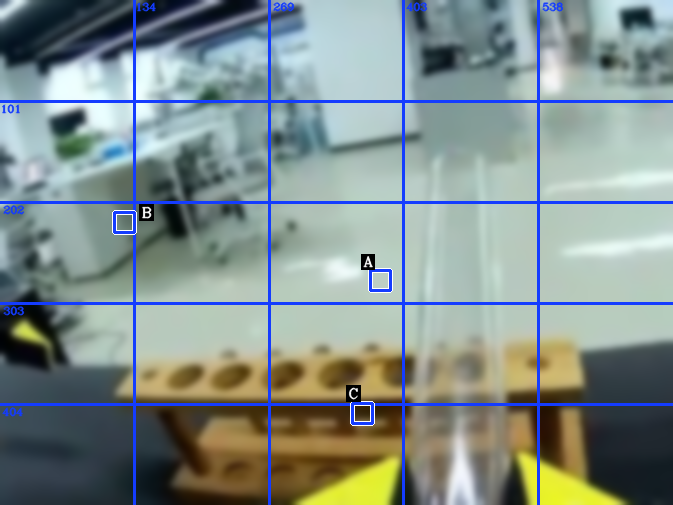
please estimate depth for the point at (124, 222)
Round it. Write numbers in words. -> three hundred ninety-one centimetres
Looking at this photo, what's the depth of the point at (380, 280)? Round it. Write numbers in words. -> two hundred forty-six centimetres
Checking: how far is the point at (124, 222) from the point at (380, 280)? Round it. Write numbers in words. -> two hundred thirty-nine centimetres
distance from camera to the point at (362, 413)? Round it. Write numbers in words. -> twenty-two centimetres
